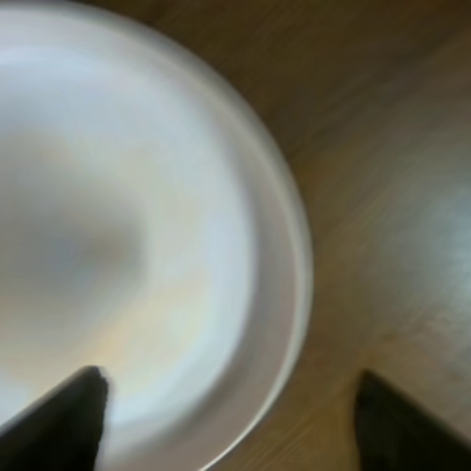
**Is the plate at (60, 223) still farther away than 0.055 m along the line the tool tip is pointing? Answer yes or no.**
yes

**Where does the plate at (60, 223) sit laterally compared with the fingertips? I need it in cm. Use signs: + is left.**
6.4

